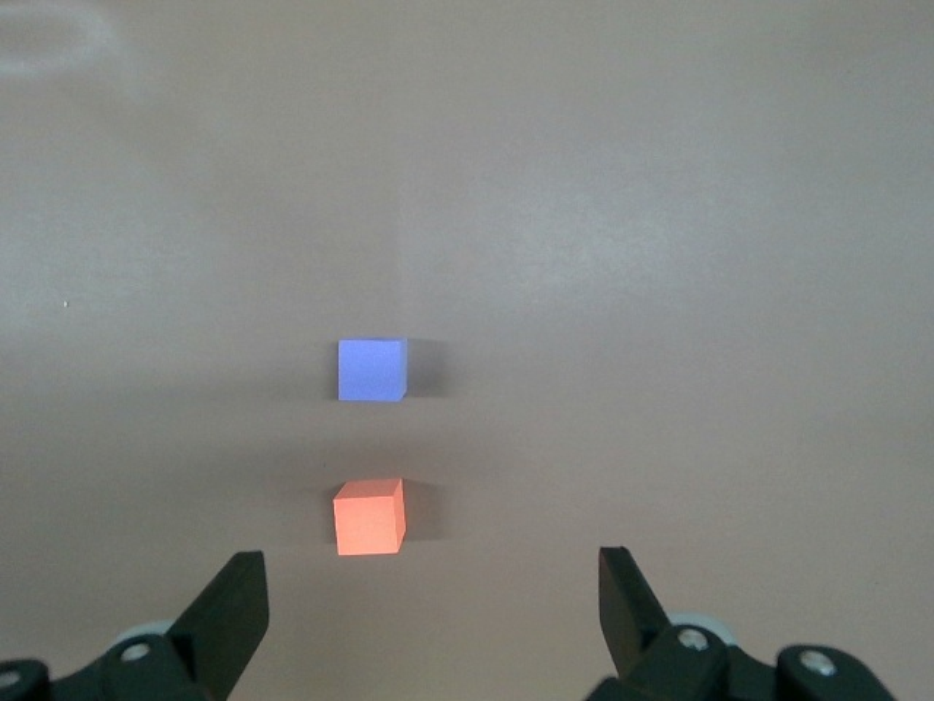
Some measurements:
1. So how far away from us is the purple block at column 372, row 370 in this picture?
22 in
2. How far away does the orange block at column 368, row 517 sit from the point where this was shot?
23 in
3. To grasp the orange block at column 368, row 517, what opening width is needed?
3 in
